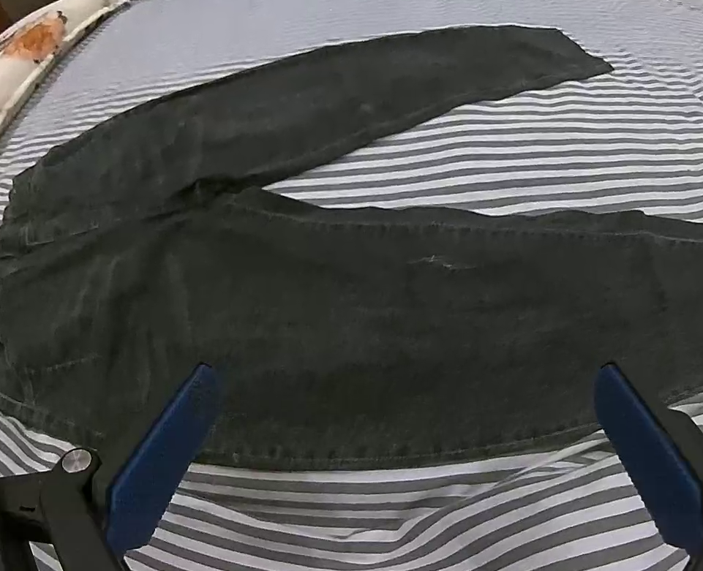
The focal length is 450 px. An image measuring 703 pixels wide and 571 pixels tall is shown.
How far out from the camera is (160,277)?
0.385 metres

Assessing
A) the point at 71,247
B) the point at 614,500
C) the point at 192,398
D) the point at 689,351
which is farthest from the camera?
the point at 71,247

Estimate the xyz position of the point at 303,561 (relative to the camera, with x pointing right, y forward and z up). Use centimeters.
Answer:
(-3.6, 25.5, -18.1)

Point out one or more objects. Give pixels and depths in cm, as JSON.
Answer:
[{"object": "pants", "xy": [381, 300], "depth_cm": 34.5}]

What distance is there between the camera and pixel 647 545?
0.160 m

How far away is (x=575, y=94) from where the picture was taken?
1.483 feet

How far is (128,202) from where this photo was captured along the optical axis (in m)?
0.445

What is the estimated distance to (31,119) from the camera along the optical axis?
2.086 ft

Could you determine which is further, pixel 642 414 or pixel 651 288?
pixel 651 288

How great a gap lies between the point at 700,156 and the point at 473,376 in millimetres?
363

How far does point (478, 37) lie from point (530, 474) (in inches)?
21.96

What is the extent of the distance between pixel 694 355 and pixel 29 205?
0.724 m

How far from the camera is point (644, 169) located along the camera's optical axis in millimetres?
375

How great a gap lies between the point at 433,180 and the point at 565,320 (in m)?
0.177

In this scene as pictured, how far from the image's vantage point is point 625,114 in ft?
1.390

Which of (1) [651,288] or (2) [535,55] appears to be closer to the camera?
(1) [651,288]

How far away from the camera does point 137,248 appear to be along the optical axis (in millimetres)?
406

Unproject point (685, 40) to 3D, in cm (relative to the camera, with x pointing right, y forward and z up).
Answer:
(56.3, 52.7, 40.8)
